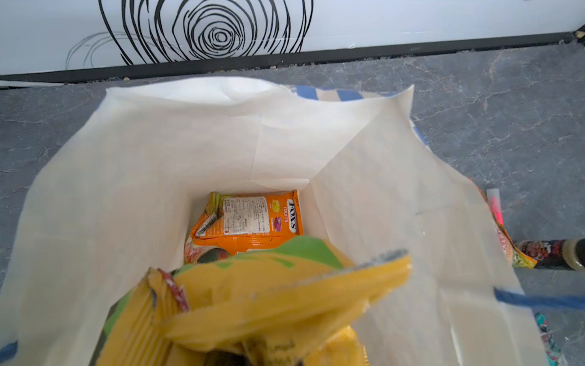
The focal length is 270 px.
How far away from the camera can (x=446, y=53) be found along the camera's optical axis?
554mm

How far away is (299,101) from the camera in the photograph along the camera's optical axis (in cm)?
14.3

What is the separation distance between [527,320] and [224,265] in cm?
13.2

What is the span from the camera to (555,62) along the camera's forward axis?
569 millimetres

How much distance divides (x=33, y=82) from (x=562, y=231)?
86.9cm

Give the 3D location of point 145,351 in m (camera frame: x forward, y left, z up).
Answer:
(0.067, 0.037, -0.040)

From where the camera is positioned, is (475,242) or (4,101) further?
(4,101)

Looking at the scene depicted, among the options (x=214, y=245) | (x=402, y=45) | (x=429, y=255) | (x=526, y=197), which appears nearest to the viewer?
(x=429, y=255)

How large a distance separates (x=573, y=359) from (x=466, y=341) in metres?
0.414

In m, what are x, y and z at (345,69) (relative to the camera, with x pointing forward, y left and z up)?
(0.477, -0.089, 0.186)

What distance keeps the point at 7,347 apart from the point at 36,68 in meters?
0.496

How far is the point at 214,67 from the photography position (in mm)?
444

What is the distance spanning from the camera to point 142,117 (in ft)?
0.439

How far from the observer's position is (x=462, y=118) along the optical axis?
0.496 meters

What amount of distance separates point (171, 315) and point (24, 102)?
1.601ft

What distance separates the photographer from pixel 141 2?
1.147ft

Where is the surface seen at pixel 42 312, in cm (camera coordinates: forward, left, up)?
(10.2, 10.1, -4.9)

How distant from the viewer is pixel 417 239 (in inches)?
7.53

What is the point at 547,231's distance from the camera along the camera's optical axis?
47.0 cm

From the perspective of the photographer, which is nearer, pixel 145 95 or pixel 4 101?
pixel 145 95

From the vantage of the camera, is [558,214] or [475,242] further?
[558,214]

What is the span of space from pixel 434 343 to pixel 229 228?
23.3cm

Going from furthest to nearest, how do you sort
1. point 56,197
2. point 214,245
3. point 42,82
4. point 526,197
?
1. point 526,197
2. point 42,82
3. point 214,245
4. point 56,197
